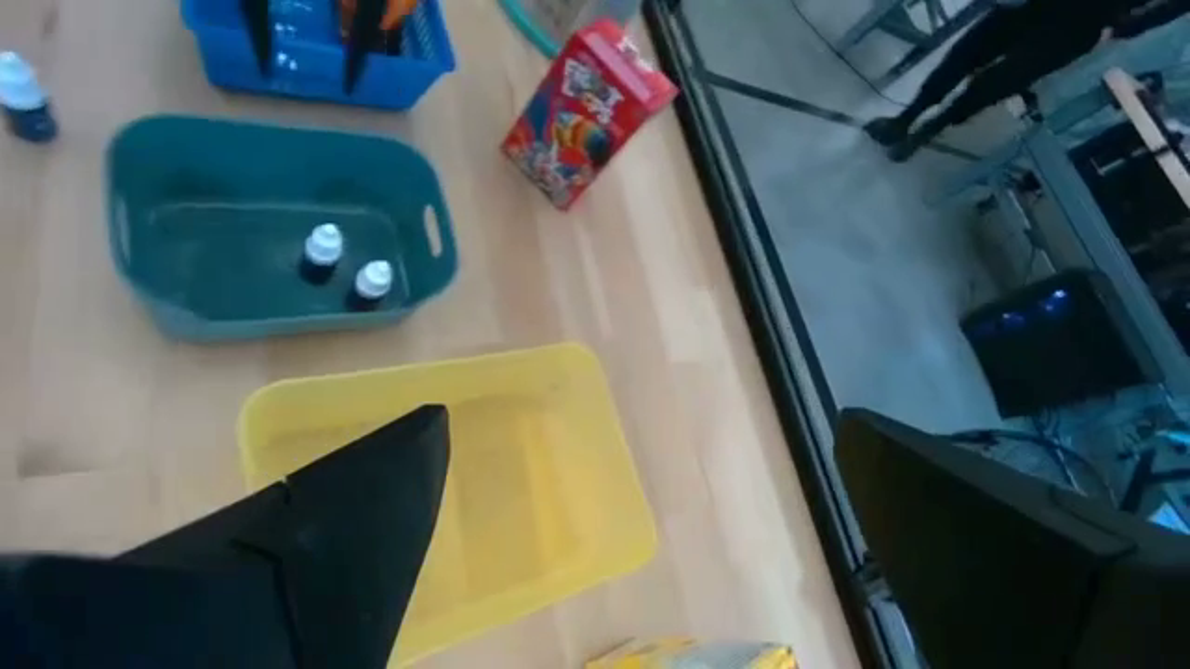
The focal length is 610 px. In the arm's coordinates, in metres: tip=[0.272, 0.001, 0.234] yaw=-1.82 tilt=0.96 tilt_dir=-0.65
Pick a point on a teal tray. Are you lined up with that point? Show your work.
Teal tray: at (225, 186)
Spot straight below the gripper: (366, 575)
Offset right in the image ≈ -0.114 m
Offset up in the image ≈ 0.192 m
Image right, in the arm's axes = (cos(yaw), sin(yaw)) = (cos(-1.82), sin(-1.82)) = (-0.247, -0.969)
Image up, in the arm's axes = (-sin(yaw), cos(yaw)) = (0.969, -0.247)
Move = offset right · image right + offset up · image up = -0.114 · (-0.247, -0.969) + 0.192 · (0.969, -0.247) = (0.214, 0.063) m
Goal = tip + move = (0.272, 0.001) + (0.214, 0.063) = (0.486, 0.064) m
Distance to move = √(0.214² + 0.063²) = 0.223 m
Lined up (within 0.02 m)? 0.223 ≥ 0.02, so no
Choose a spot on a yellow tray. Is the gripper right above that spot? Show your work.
Yellow tray: at (543, 532)
Spot straight below the gripper: (366, 575)
Offset right in the image ≈ 0.099 m
Offset up in the image ≈ 0.030 m
Image right, in the arm's axes = (cos(yaw), sin(yaw)) = (cos(-1.82), sin(-1.82)) = (-0.247, -0.969)
Image up, in the arm's axes = (-sin(yaw), cos(yaw)) = (0.969, -0.247)
Move = offset right · image right + offset up · image up = 0.099 · (-0.247, -0.969) + 0.030 · (0.969, -0.247) = (0.005, -0.103) m
Goal = tip + move = (0.272, 0.001) + (0.005, -0.103) = (0.277, -0.102) m
Distance to move = √(0.005² + (-0.103)²) = 0.103 m
Lined up (within 0.02 m)? 0.103 ≥ 0.02, so no
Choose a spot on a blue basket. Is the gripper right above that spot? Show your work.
Blue basket: at (398, 77)
Spot straight below the gripper: (366, 575)
Offset right in the image ≈ -0.042 m, after correcting for the viewing angle (in raw pixels, the point is right of the landing spot)
Offset up in the image ≈ 0.296 m
Image right, in the arm's axes = (cos(yaw), sin(yaw)) = (cos(-1.82), sin(-1.82)) = (-0.247, -0.969)
Image up, in the arm's axes = (-sin(yaw), cos(yaw)) = (0.969, -0.247)
Move = offset right · image right + offset up · image up = -0.042 · (-0.247, -0.969) + 0.296 · (0.969, -0.247) = (0.297, -0.032) m
Goal = tip + move = (0.272, 0.001) + (0.297, -0.032) = (0.569, -0.031) m
Distance to move = √(0.297² + (-0.032)²) = 0.299 m
Lined up (within 0.02 m)? 0.299 ≥ 0.02, so no
